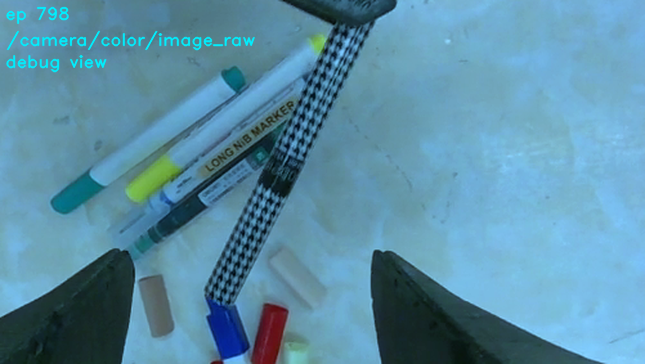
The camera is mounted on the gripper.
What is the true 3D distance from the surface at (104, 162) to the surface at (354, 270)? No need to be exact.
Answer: 0.14 m
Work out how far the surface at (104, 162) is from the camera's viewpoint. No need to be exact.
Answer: 0.27 m
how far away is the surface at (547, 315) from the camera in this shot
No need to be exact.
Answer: 0.25 m
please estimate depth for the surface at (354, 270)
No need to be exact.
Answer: 0.26 m
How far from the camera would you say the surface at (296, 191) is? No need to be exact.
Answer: 0.26 m
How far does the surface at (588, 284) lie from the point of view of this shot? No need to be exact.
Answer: 0.25 m
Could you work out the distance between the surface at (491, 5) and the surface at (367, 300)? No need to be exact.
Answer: 0.14 m
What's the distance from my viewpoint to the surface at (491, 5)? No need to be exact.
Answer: 0.25 m
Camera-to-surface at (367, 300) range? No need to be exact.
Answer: 0.26 m
